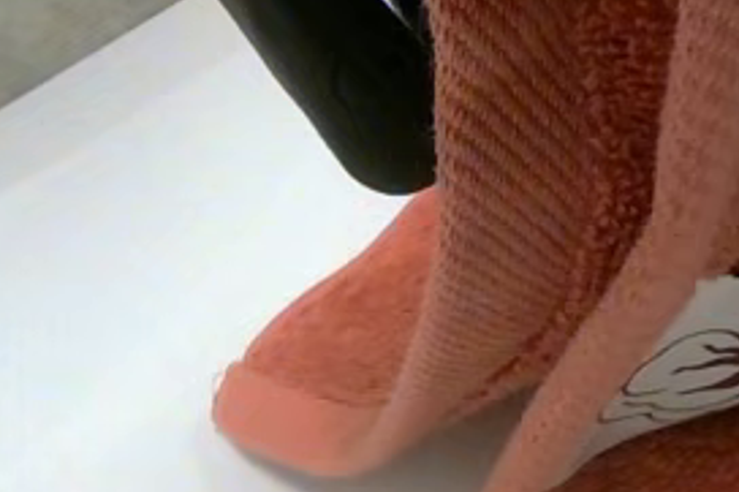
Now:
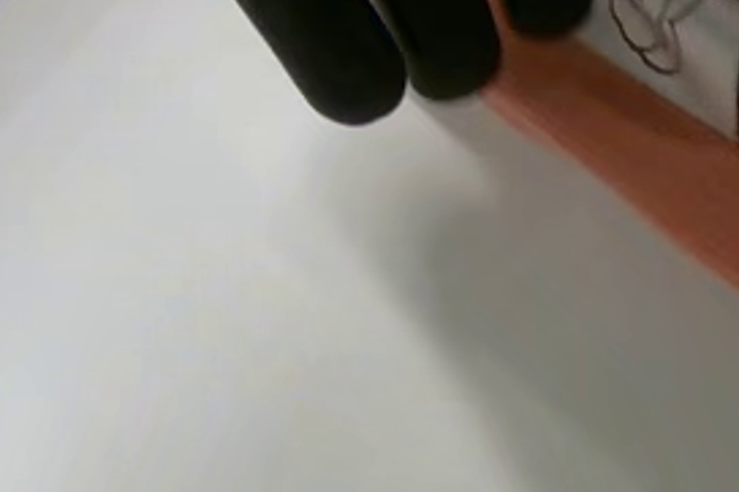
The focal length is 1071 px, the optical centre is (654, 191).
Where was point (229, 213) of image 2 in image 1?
[172, 288]
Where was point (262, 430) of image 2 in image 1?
[117, 455]
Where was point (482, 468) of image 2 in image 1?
out of view
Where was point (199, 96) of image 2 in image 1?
[197, 189]
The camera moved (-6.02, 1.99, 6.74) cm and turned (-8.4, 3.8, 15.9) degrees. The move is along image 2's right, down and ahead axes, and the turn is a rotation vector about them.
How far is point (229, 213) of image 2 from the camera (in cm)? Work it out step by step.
In image 1: (172, 288)
Lens distortion: small
Without the rotation = (172, 288) rotated by (8.4, -3.8, -15.9) degrees = (116, 274)
Disparity in x = 116 - 229 = -113 px
Pixels from centre = 116 - 654 = -538 px
Depth = (focal length * move right - pixels from centre * move ahead) / disparity = (1071 * (-6.02) - (-538) * 6.74) / (-113) = (-6447.42 - (-3626.12)) / (-113) = -2821.3 / (-113) = 25.0 cm
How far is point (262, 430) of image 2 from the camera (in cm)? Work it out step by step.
In image 1: (117, 455)
Lens distortion: small
Without the rotation = (117, 455) rotated by (8.4, -3.8, -15.9) degrees = (119, 446)
Disparity in x = 119 - 262 = -143 px
Pixels from centre = 119 - 654 = -535 px
Depth = (focal length * move right - pixels from centre * move ahead) / disparity = (1071 * (-6.02) - (-535) * 6.74) / (-143) = (-6447.42 - (-3605.9)) / (-143) = -2841.52 / (-143) = 19.9 cm
